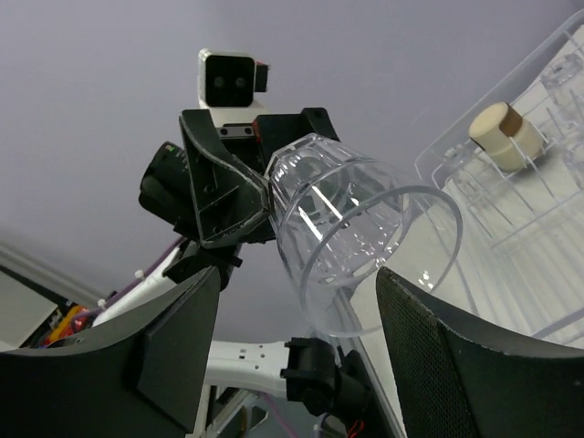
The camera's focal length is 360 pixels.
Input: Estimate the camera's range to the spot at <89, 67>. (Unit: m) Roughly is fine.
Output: 0.61
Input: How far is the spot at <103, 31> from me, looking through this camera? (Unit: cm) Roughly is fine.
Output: 59
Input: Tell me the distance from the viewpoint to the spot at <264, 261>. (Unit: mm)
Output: 779
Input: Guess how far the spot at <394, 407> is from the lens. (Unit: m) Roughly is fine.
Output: 0.51
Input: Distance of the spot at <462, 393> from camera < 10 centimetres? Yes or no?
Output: yes
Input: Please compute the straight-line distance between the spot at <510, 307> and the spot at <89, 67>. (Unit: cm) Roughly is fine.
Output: 75
